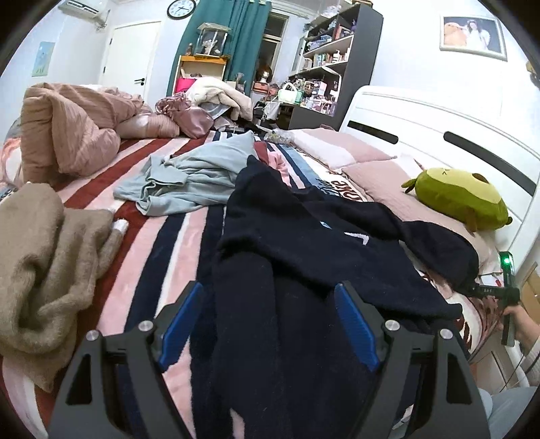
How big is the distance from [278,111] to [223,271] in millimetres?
1758

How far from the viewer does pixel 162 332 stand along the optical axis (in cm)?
6.5

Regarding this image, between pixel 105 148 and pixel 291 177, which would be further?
pixel 291 177

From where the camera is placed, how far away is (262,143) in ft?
1.754

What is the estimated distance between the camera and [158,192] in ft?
1.221

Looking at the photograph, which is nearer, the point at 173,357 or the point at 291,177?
the point at 173,357

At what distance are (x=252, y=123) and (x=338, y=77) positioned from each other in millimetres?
967

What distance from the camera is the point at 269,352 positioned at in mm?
162

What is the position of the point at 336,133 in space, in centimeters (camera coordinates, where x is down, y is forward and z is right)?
(-64.4, 124.0, 46.0)

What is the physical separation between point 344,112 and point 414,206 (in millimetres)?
1237

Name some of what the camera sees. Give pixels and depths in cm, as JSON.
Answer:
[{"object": "navy sweater", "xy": [304, 256], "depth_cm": 28.0}]

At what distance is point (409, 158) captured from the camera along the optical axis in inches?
32.28

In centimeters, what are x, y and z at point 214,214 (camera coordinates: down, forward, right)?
(-2.7, 38.3, -10.2)

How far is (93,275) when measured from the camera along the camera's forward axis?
0.538ft

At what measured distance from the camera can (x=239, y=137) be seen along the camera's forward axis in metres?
0.463

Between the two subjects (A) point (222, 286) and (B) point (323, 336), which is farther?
(A) point (222, 286)

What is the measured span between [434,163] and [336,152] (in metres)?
0.508

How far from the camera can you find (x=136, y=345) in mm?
55
